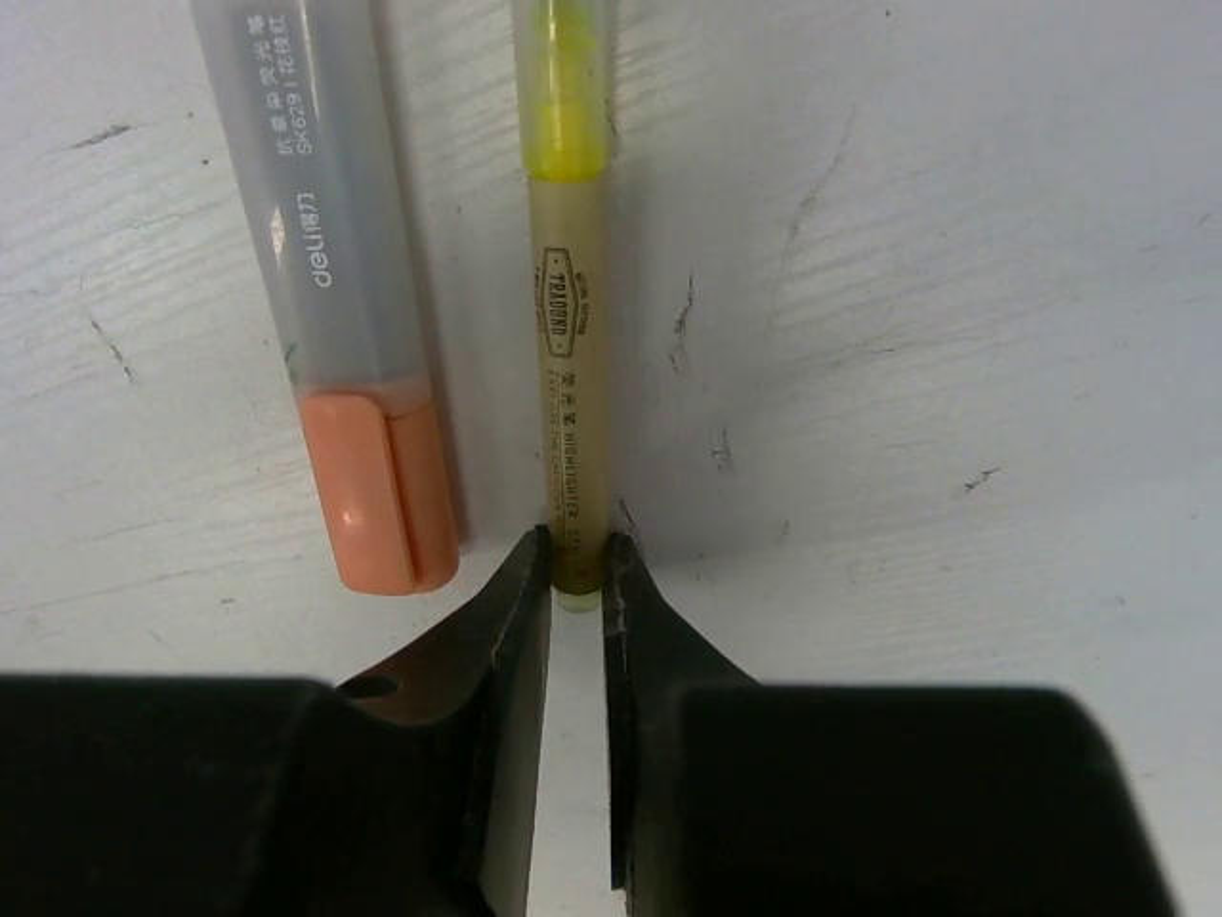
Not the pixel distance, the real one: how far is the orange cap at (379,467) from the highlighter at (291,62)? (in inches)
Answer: About 2.4in apart.
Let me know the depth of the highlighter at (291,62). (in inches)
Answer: Around 4.0in.
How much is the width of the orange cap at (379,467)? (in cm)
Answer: roughly 2.2cm
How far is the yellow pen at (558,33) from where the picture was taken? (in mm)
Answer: 98mm or so.
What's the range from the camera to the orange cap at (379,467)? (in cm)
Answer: 12.7cm or so.
